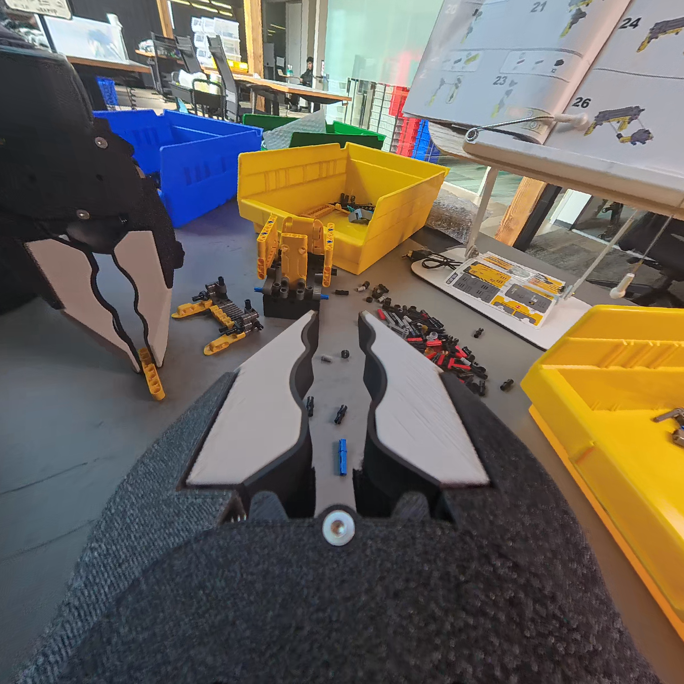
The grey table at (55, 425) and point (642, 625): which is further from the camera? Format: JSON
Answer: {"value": "grey table at (55, 425)"}
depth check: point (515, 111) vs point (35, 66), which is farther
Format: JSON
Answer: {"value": "point (515, 111)"}
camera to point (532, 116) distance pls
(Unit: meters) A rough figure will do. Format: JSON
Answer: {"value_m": 0.27}
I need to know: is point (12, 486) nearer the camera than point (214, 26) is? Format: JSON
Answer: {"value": true}
